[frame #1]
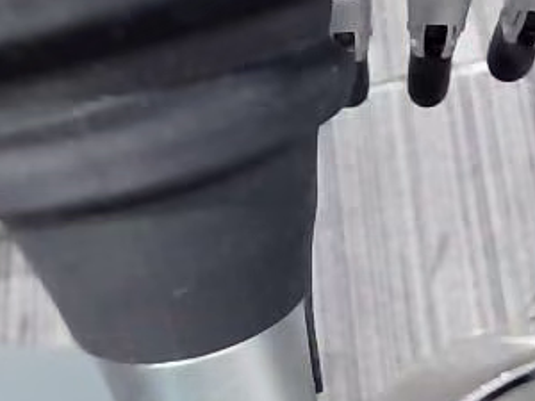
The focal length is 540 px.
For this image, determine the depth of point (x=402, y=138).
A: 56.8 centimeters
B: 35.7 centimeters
A
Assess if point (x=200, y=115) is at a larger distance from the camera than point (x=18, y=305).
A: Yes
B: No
B
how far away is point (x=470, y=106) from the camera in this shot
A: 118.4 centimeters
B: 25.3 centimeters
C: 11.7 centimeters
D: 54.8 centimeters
D
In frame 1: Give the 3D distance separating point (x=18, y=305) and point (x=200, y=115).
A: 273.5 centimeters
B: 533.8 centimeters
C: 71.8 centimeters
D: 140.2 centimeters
C
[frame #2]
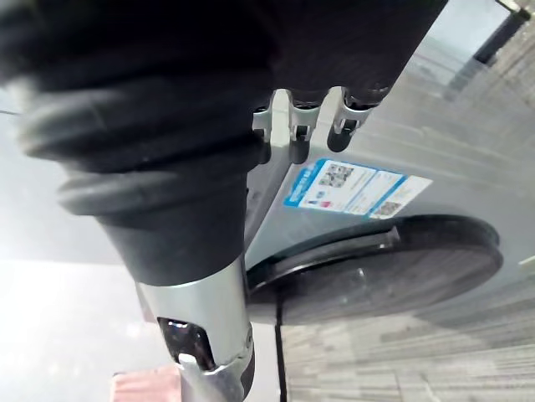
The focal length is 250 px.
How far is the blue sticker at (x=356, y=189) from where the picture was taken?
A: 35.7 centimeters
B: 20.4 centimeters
B
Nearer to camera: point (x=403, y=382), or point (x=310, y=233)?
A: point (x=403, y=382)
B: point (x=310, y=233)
B
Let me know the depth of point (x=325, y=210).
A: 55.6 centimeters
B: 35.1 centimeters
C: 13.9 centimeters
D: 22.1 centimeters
D
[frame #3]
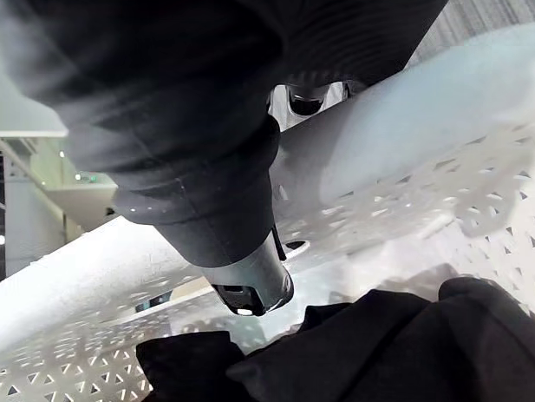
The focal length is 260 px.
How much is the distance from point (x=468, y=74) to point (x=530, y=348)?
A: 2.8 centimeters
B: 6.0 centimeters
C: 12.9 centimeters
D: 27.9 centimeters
C
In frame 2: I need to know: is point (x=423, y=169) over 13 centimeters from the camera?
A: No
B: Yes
B
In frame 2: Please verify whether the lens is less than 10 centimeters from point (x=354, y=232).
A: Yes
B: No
B
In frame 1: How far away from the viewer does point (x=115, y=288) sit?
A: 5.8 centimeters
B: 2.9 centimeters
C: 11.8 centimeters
A
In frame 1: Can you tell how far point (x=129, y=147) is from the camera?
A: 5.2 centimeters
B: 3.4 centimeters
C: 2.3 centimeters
A
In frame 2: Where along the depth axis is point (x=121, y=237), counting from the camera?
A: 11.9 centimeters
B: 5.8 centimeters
B
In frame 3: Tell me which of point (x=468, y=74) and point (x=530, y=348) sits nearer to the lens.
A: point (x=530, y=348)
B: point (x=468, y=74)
B
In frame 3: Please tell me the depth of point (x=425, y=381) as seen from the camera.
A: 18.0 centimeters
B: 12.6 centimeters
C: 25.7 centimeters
B
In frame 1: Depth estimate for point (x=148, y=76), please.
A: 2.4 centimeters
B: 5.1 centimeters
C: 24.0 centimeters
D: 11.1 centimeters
B
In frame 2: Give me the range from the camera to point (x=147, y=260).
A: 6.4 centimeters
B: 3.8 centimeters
A
